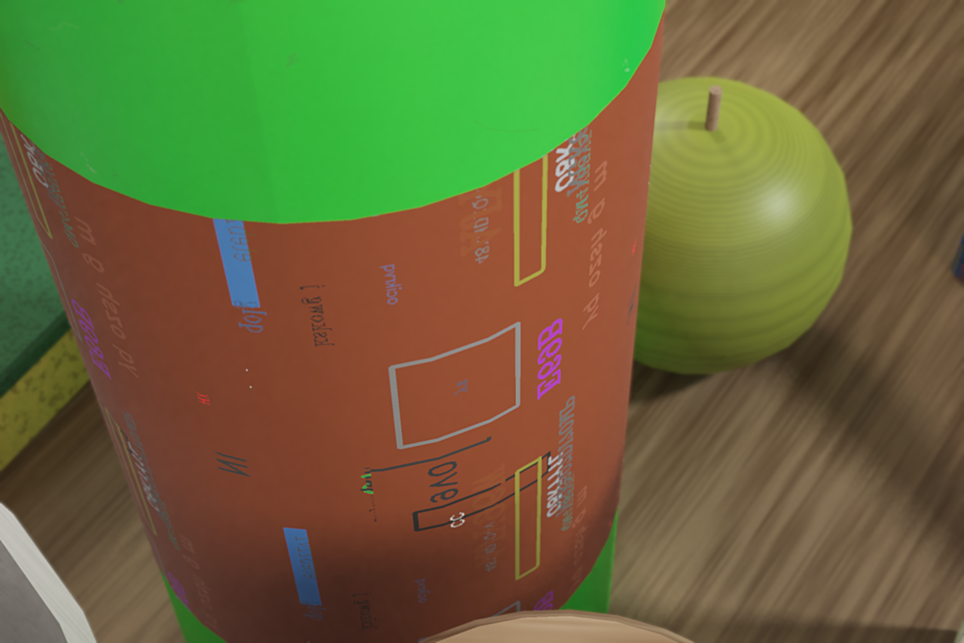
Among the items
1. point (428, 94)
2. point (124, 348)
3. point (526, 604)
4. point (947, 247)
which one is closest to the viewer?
point (428, 94)

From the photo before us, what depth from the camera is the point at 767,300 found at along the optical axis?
0.314m

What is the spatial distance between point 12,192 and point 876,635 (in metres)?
0.209

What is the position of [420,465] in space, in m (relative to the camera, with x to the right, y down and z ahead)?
(-0.008, 0.020, 0.214)

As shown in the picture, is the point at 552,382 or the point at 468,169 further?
the point at 552,382

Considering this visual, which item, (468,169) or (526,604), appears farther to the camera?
(526,604)

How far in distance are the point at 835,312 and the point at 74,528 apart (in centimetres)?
17.5

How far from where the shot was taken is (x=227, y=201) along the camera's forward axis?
17.2 cm

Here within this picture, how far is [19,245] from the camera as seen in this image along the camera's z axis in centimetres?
34.5

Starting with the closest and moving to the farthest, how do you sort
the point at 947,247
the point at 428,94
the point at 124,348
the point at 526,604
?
the point at 428,94, the point at 124,348, the point at 526,604, the point at 947,247

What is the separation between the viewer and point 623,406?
25.5cm

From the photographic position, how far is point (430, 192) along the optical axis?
17.4 centimetres

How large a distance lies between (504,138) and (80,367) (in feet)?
0.650

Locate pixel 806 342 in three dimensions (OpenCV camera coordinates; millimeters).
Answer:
(73, 5, 356)

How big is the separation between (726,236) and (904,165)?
0.102 metres

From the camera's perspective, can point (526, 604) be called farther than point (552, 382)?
Yes

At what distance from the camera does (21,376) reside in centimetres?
32.9

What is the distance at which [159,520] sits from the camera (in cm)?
24.9

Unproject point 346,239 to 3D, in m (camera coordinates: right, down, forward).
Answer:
(-0.015, -0.009, 0.176)

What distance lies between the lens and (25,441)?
1.115ft

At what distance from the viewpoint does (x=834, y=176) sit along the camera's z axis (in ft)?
1.057

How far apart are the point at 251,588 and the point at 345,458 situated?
0.045 m

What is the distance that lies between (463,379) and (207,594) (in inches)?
3.08
